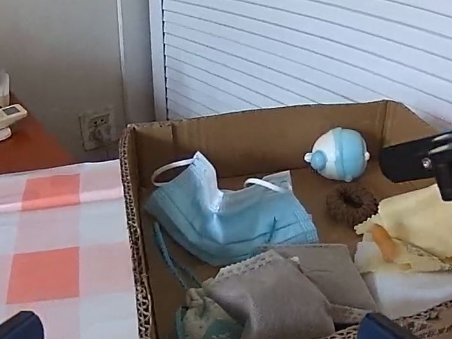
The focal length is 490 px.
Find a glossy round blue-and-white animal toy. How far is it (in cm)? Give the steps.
Position in the image: (341, 156)
Endpoints: (319, 137), (363, 172)
Span in pixels = √((363 − 319)² + (172 − 137)²) = 56 px
True span ≈ 4.8 cm
Depth = focal length × true span / span in pixels = 490 × 4.8 / 56 = 42.0 cm
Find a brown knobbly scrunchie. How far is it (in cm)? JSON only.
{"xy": [352, 206], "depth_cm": 38.1}
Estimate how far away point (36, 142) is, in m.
0.657
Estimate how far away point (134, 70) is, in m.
1.049
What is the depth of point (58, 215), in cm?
41.0
